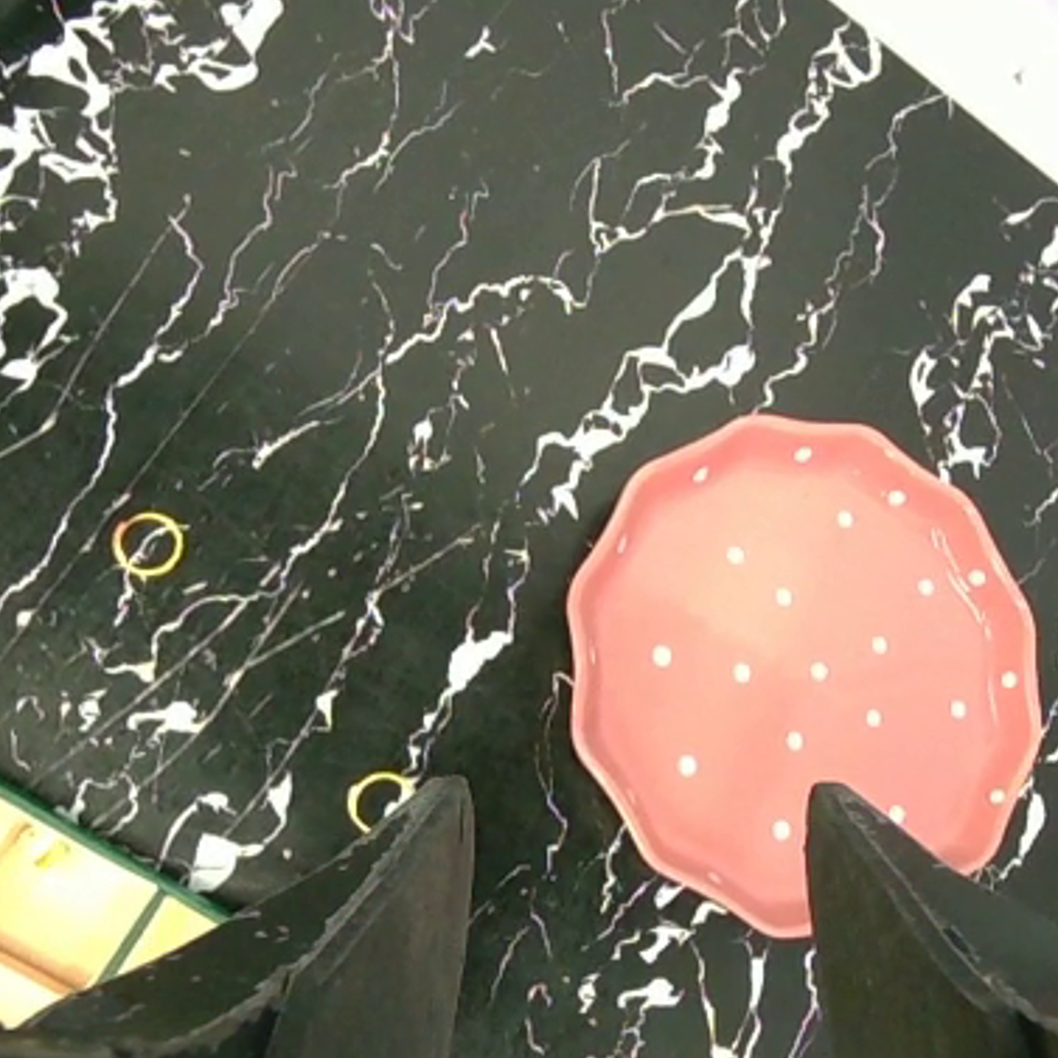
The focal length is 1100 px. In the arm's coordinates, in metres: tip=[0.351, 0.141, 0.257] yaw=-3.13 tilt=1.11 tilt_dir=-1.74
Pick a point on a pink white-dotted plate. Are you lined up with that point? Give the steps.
Pink white-dotted plate: pixel (795, 607)
Spot straight below the gripper: (412, 860)
Error right in the image ≈ 0.141 m
Error up in the image ≈ 0.096 m
Image right, in the arm's axes = (cos(yaw), sin(yaw)) = (cos(-3.13), sin(-3.13)) = (-1.000, -0.012)
Image up, in the arm's axes = (-sin(yaw), cos(yaw)) = (0.012, -1.000)
Move = error right × image right + error up × image up = 0.141 × (-1.000, -0.012) + 0.096 × (0.012, -1.000) = (-0.140, -0.098) m
Target = tip + move = (0.351, 0.141) + (-0.140, -0.098) = (0.211, 0.043) m
Length of the move = √((-0.140)² + (-0.098)²) = 0.171 m
Lined up (within 0.02 m)? 0.171 ≥ 0.02, so no
